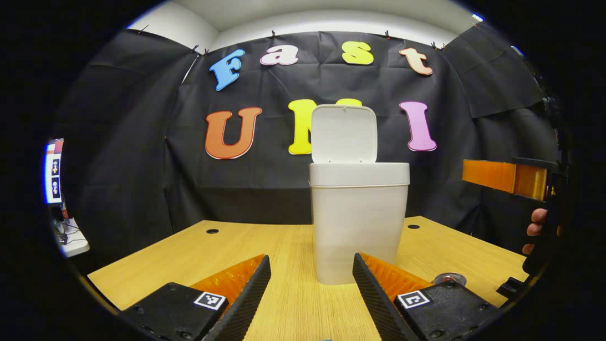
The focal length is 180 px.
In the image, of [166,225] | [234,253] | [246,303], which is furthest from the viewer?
[166,225]

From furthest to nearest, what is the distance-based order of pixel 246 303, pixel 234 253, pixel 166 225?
pixel 166 225, pixel 234 253, pixel 246 303

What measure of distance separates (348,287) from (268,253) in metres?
0.252

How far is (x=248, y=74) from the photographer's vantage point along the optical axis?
795mm

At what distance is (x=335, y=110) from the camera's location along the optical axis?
0.456m

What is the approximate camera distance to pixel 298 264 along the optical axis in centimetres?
38.6

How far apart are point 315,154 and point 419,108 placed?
2.163ft

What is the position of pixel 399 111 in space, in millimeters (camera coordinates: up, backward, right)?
(334, -714, 452)

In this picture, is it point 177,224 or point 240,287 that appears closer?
point 240,287

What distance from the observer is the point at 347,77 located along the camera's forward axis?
0.761 m

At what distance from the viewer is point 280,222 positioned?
2.353 feet

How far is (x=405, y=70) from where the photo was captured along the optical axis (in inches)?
27.92

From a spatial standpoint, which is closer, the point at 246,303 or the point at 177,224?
the point at 246,303

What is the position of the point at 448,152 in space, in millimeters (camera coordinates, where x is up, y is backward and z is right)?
(123, -657, 719)

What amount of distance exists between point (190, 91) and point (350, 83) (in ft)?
2.888

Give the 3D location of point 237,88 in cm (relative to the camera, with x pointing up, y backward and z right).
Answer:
(48.9, -79.2, -34.9)

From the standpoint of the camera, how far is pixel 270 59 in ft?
2.613

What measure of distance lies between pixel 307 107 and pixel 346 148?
0.392 meters

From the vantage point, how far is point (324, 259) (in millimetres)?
294

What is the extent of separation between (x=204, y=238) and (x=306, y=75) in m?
0.920

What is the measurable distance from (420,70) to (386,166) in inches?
37.93

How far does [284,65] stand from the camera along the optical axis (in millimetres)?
784

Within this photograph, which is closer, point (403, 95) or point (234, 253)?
point (234, 253)
